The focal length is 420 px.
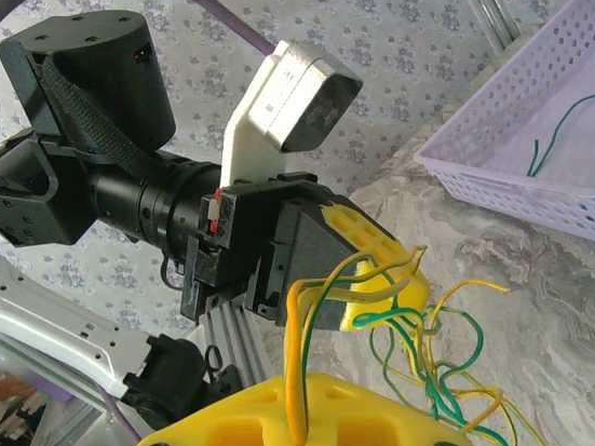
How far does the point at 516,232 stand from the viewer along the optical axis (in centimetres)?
43.5

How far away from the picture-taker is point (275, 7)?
2.266ft

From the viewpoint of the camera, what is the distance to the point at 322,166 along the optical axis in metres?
0.787

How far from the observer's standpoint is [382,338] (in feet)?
1.488

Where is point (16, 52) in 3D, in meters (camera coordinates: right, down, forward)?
(-0.128, -0.078, 0.193)

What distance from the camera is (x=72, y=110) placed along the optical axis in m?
0.194

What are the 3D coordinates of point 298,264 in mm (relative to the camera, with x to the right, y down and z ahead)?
(0, 19, 189)

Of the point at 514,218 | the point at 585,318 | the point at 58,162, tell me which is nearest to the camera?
the point at 58,162

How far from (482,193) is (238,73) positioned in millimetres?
442

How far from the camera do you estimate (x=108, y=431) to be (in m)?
0.692

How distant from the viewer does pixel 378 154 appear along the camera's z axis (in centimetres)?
81.1

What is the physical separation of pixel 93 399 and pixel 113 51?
0.667 m

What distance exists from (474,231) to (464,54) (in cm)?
47.5

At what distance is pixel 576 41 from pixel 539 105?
0.091 metres

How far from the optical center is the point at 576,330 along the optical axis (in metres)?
0.323

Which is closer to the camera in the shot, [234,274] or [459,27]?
[234,274]

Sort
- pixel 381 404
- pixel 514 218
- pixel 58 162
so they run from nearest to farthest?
1. pixel 381 404
2. pixel 58 162
3. pixel 514 218

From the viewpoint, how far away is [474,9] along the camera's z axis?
2.558 ft

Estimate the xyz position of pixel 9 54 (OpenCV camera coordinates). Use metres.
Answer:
(-0.133, -0.078, 0.195)

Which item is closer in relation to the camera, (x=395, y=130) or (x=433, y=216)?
(x=433, y=216)

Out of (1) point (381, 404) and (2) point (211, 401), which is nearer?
(1) point (381, 404)

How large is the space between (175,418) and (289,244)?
346mm

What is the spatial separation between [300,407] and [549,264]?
38.6 centimetres
